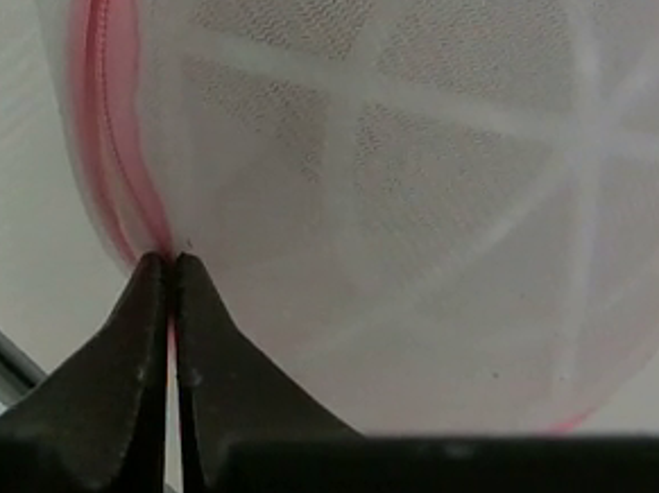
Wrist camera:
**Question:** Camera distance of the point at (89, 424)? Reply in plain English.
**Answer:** 81 millimetres from the camera.

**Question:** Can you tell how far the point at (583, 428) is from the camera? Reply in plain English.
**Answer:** I'd say 307 millimetres.

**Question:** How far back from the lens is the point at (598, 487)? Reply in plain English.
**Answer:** Approximately 36 millimetres.

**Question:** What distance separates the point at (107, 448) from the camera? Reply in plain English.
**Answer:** The point at (107, 448) sits about 75 millimetres away.

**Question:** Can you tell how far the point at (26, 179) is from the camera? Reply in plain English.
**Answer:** Around 214 millimetres.

